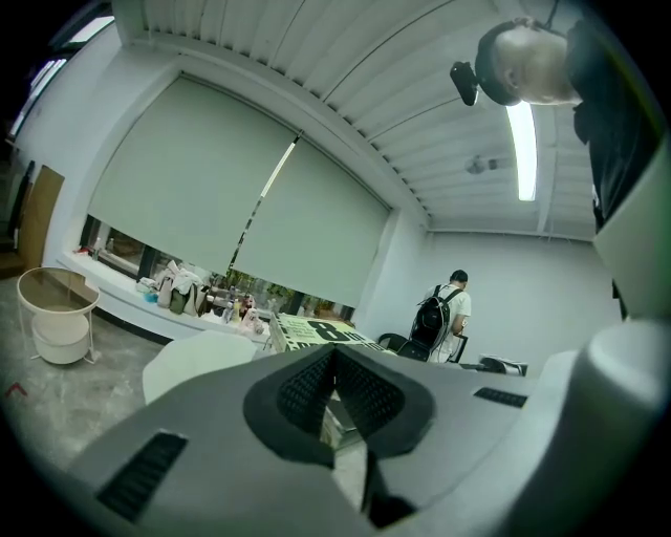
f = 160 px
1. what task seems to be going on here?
it's not clear, since the gripper is just pointed across a room with people in it.
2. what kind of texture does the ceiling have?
ridged, with long parallel lines
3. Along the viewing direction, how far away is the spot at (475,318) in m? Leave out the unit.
1.92
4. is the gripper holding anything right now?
it doesn't look like it's gripping anything.
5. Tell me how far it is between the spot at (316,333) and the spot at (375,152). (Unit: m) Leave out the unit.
2.28
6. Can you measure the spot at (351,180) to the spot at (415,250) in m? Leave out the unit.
1.67
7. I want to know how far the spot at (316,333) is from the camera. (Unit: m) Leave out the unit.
0.26
